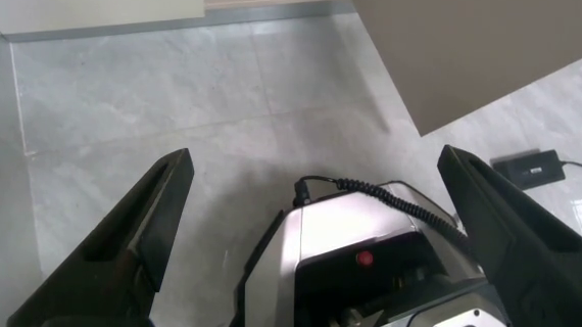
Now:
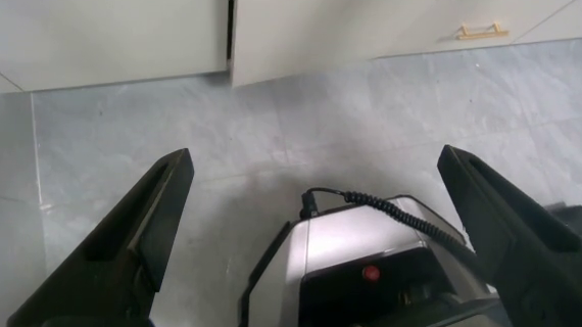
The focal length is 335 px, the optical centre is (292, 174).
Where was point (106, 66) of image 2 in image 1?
[85, 6]
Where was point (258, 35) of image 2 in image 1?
out of view
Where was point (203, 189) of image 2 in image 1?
[187, 136]
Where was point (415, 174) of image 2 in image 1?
[394, 122]
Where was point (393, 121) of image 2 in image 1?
[372, 72]
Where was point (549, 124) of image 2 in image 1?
hidden
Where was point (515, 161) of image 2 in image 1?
[491, 111]
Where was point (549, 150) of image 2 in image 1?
[525, 100]
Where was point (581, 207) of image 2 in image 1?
[554, 152]
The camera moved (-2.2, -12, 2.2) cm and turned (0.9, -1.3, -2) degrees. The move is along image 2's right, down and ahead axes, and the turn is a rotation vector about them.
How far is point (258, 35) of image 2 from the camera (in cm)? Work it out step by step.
Match in image 1: out of view, so can't triangulate
Depth ≈ 63.2 cm
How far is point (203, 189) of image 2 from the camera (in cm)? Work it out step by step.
Match in image 1: (187, 136)
Lens distortion: small
With the camera's turn undone = (187, 136) rotated by (-0.9, 1.3, 2) degrees = (197, 138)
Disparity in y = 138 − 189 = -51 px
Pixels from centre = 138 − 174 = -36 px
Depth = (focal length × move down − pixels from centre × move ahead) / disparity = (335 × (-12) − (-36) × 2.2) / (-51) = (-4020 − (-79.2)) / (-51) = -3940.8 / (-51) = 77.3 cm
